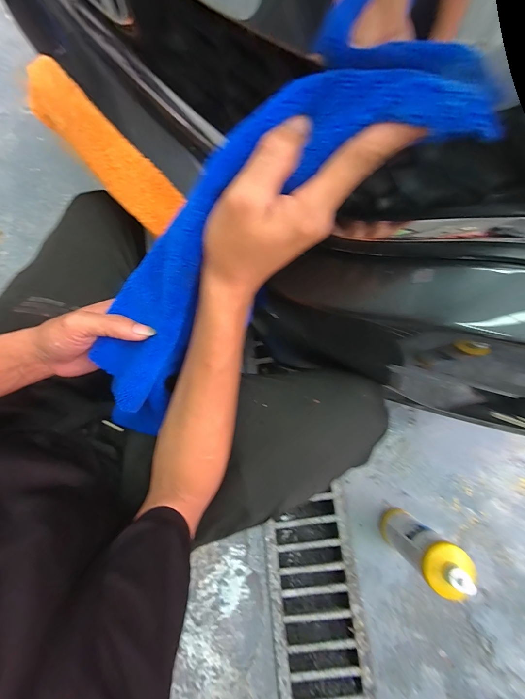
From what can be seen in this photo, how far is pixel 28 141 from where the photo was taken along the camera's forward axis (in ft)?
2.95

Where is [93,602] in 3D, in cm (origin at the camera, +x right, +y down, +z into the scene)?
(-11.7, 17.6, 19.9)

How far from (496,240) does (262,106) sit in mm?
177

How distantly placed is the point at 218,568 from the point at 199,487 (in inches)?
19.92

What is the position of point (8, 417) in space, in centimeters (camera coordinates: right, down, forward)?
(-36.3, 9.6, 40.8)

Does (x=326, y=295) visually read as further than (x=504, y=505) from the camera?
No

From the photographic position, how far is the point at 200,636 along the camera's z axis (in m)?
0.63

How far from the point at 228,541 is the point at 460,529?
54.4 centimetres

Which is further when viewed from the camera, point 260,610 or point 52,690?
point 260,610

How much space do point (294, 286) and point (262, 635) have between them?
2.541 ft

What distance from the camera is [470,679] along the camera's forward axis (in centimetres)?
60.3

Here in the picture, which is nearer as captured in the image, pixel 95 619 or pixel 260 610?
pixel 95 619

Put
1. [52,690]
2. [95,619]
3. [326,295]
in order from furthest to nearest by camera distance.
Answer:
[326,295] > [95,619] > [52,690]

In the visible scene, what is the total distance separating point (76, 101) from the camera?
360 mm

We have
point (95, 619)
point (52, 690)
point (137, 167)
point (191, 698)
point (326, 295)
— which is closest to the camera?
point (52, 690)

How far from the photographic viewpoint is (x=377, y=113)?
15.6cm

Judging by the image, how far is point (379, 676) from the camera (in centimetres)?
65.3

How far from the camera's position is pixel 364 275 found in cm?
28.3

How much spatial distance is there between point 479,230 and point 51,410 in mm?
546

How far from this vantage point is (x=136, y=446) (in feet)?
1.39

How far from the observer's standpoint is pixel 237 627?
0.64 metres

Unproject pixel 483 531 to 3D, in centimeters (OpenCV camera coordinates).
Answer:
(51.8, 42.7, 67.3)

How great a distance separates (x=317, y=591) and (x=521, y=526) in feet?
1.61
